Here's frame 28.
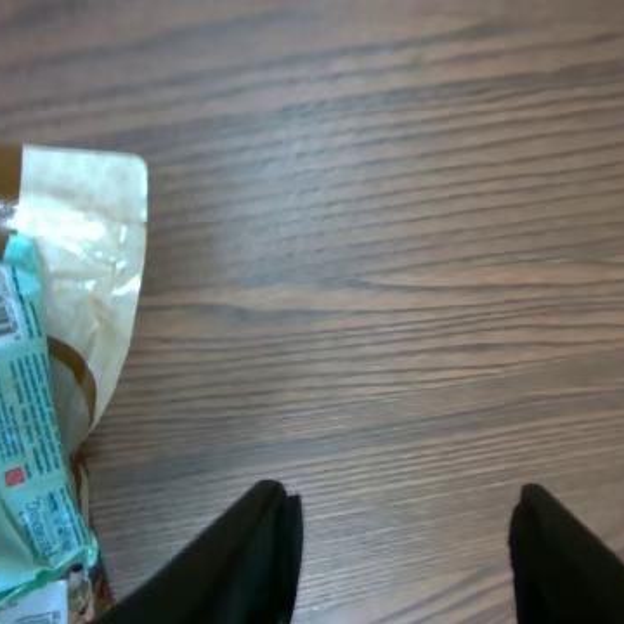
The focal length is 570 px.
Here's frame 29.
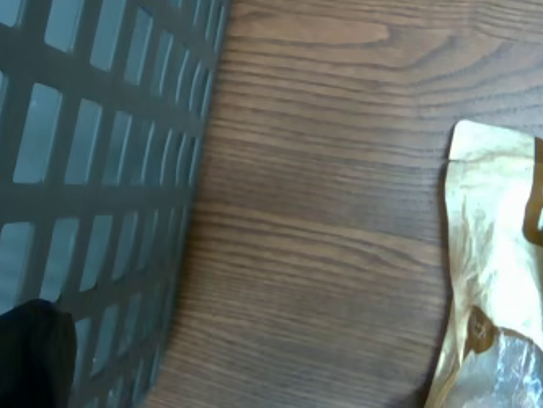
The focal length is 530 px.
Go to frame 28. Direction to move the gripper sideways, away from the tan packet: right.
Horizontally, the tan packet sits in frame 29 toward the right.
